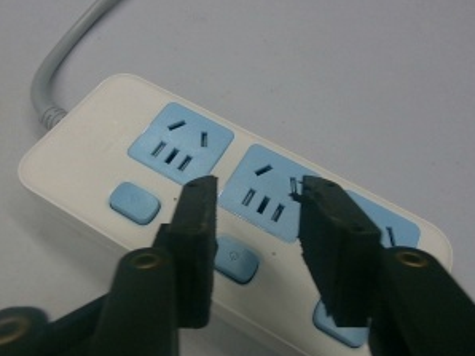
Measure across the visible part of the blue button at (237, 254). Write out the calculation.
Real span ≈ 1.3 cm
Edge pixels: (226, 275), (243, 243)
Span in pixels = √((243 - 226)² + (275 - 243)²) = 36 px
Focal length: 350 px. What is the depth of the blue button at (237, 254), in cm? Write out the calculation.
Distance from the camera = focal length · real span / span in pixels = 350 · 1.3 / 36 = 12.6 cm
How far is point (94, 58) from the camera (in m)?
0.207
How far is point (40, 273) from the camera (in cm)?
14.3
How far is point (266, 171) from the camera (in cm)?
14.3
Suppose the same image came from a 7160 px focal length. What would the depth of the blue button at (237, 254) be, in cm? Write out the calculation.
Distance from the camera = focal length · real span / span in pixels = 7160 · 1.3 / 36 = 258.6 cm
